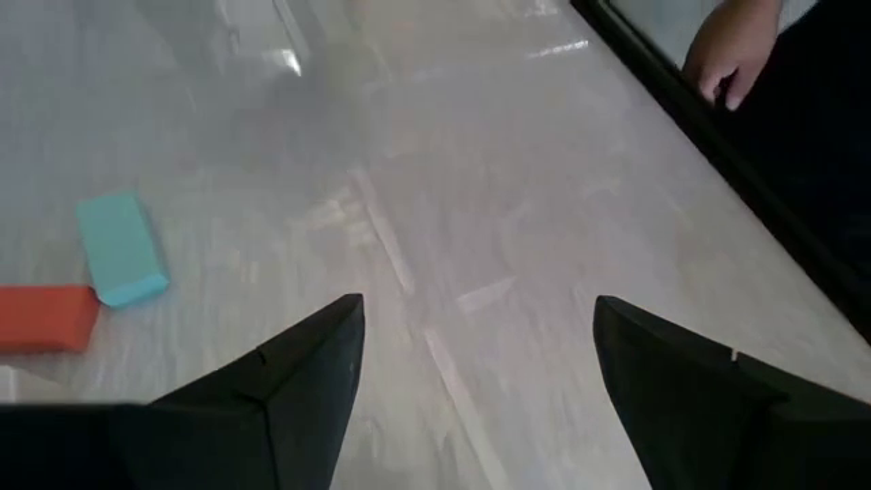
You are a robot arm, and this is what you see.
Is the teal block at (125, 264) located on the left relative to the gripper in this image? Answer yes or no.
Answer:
yes
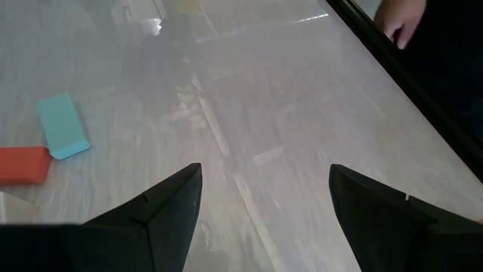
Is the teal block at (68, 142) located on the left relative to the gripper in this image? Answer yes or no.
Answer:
yes
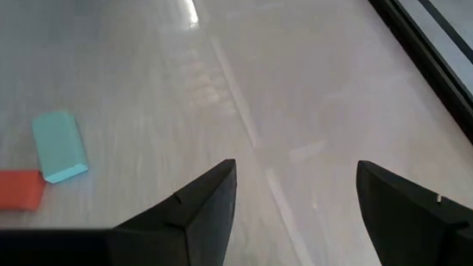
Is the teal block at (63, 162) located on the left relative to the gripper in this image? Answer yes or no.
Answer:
yes
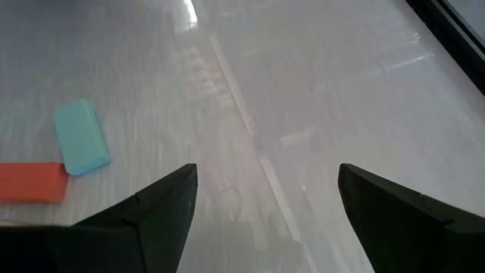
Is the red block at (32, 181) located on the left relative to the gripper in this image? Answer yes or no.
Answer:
yes
